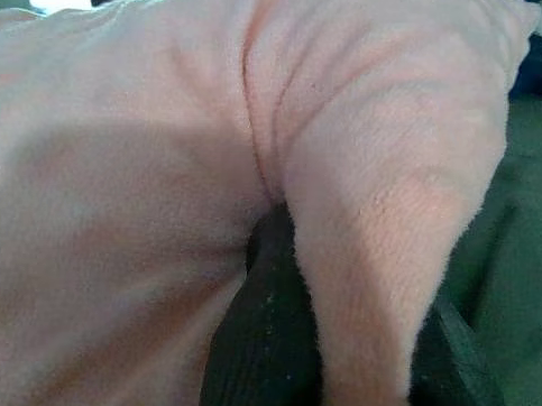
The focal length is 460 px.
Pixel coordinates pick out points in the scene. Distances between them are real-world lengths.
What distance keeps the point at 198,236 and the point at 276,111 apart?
0.102 feet

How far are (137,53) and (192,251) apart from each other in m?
0.05

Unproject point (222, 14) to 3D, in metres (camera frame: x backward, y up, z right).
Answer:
(-0.113, 0.046, -0.012)

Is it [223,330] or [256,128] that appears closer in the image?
[223,330]

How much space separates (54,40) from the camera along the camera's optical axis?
12.3 centimetres

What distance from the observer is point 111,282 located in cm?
8.7

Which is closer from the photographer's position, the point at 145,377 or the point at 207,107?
the point at 145,377

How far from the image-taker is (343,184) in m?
0.06

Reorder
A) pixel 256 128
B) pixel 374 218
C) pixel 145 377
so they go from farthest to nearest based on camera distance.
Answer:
pixel 256 128
pixel 145 377
pixel 374 218

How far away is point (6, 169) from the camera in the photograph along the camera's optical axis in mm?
94

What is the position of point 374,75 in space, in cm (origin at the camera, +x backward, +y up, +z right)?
(-8.3, 2.3, 1.9)

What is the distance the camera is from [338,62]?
0.09 meters

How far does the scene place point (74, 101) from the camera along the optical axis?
4.00 inches

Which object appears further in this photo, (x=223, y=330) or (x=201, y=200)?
(x=201, y=200)

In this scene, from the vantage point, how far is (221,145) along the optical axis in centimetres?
10.0

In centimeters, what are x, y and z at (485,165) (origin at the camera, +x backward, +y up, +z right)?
(-7.8, 0.6, 3.7)

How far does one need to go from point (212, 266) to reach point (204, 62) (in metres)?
0.05

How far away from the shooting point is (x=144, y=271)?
0.292 ft

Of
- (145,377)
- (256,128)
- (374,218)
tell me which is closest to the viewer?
(374,218)

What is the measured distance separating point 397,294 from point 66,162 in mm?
71

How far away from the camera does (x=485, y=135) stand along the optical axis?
0.08 metres

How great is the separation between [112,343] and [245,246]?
3.1 centimetres
